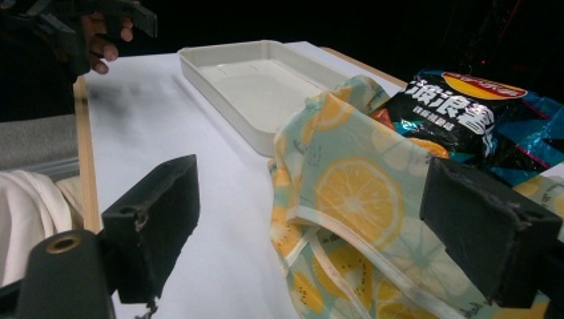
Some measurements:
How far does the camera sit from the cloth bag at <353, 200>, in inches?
Approx. 6.5 inches.
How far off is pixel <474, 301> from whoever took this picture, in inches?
Approx. 5.4 inches.
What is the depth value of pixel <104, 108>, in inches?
Approx. 15.7 inches.
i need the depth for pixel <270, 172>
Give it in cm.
Approx. 30.9 centimetres.
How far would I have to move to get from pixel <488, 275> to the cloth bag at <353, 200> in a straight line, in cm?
Approx. 9.6 centimetres.
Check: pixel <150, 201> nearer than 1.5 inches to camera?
Nope.
